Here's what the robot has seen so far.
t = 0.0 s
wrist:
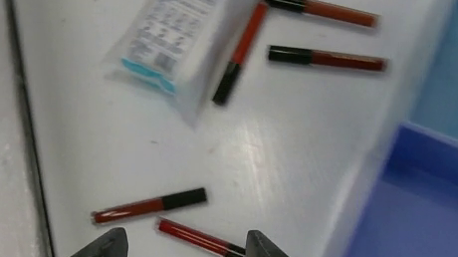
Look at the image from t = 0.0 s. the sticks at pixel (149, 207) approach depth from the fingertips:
12 centimetres.
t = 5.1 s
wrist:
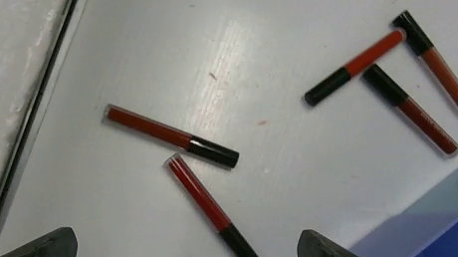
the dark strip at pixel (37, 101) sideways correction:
Left 11 centimetres.
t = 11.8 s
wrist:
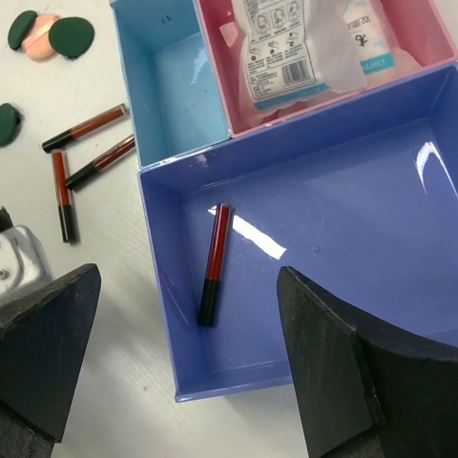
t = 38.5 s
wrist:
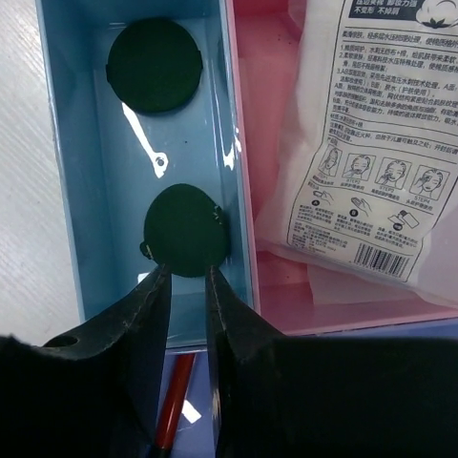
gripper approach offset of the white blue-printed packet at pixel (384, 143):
3 centimetres.
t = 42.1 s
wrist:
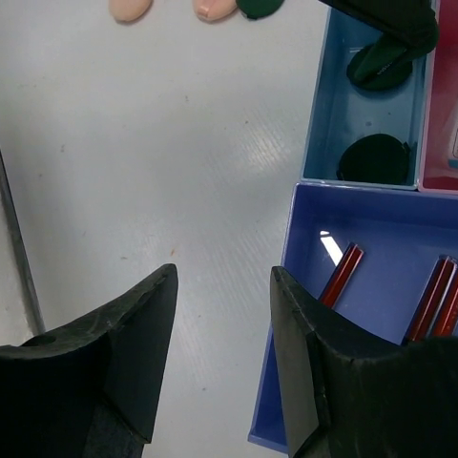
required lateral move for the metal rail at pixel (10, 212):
Left.
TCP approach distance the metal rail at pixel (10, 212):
21 centimetres.
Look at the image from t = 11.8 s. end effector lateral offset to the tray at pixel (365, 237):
Right 13 centimetres.
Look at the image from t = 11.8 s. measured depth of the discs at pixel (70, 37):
43 centimetres.
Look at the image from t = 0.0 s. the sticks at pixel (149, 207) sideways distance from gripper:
Left 4 centimetres.
